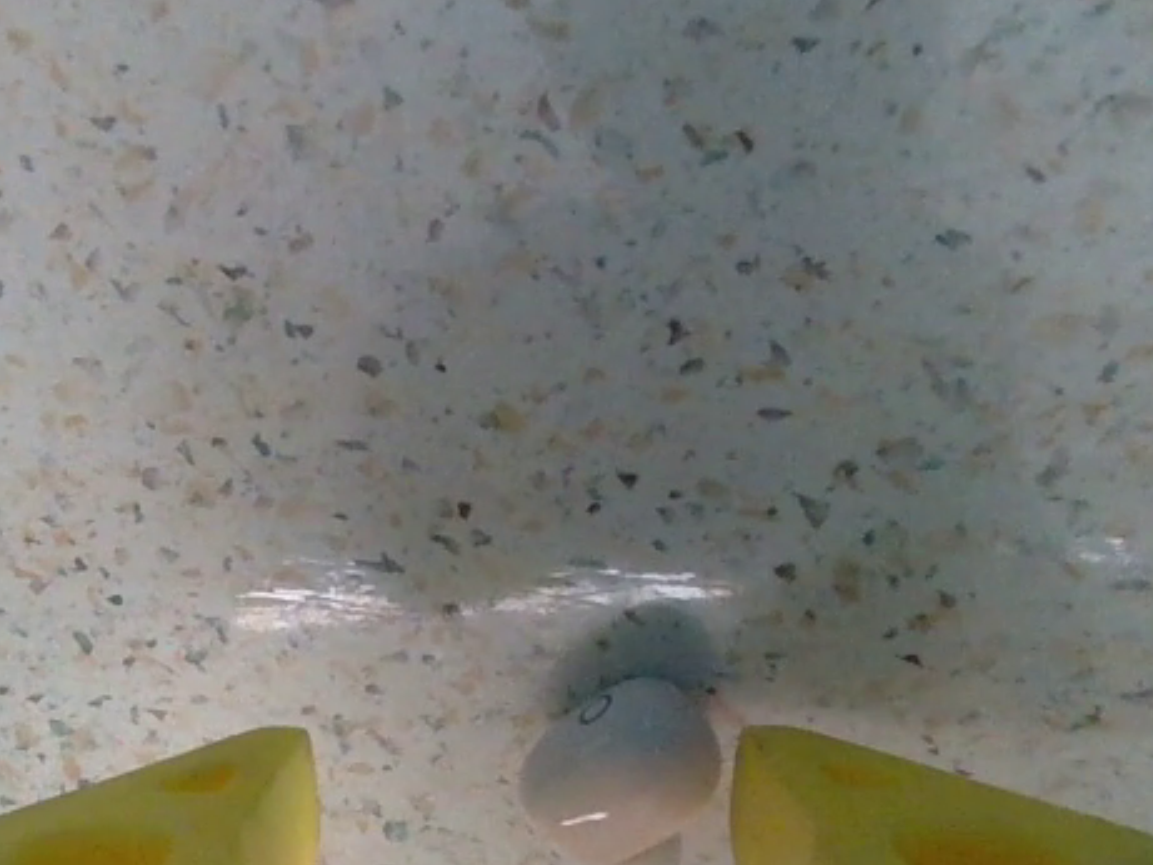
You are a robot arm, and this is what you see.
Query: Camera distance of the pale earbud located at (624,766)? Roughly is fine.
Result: The camera is 9 centimeters from the pale earbud located at (624,766).
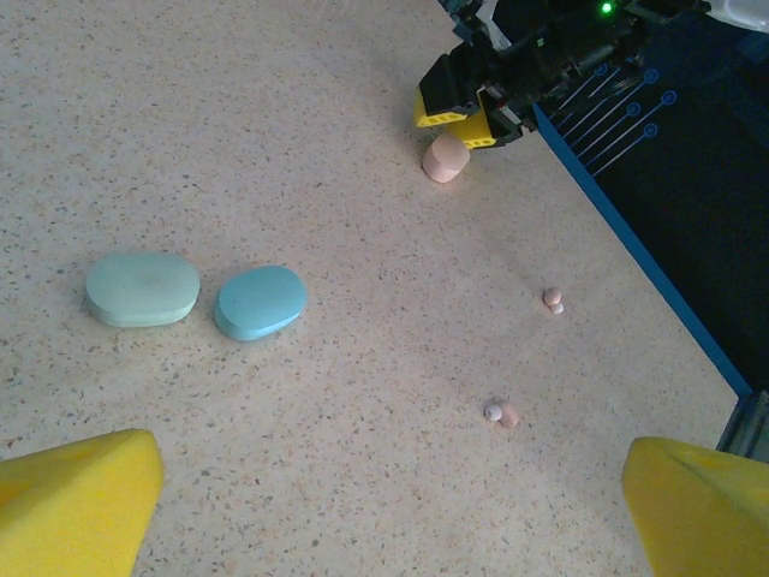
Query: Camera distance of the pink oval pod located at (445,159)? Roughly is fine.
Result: The camera is 47 centimeters from the pink oval pod located at (445,159).
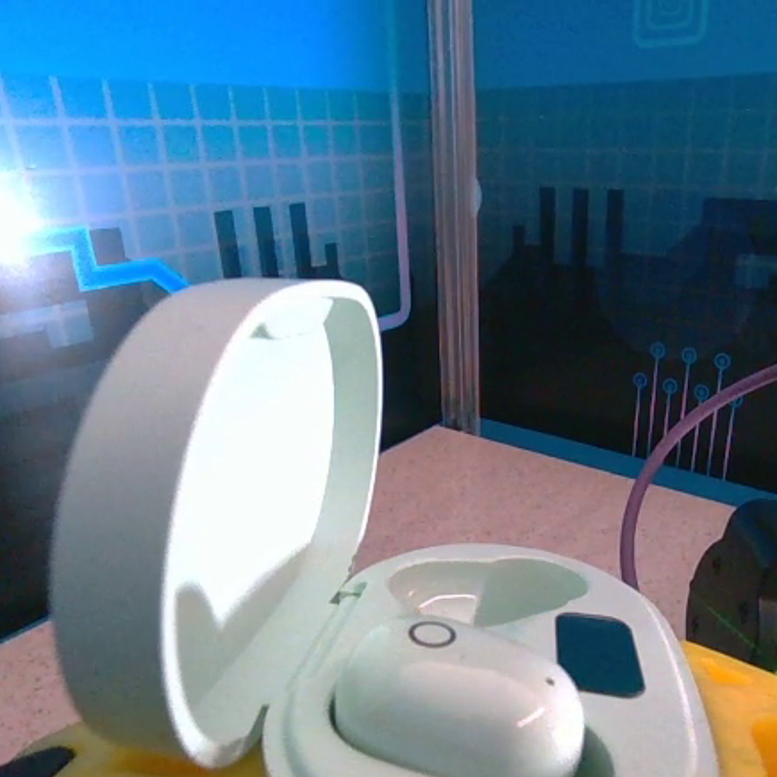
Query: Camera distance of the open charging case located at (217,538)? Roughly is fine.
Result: The camera is 7 centimeters from the open charging case located at (217,538).
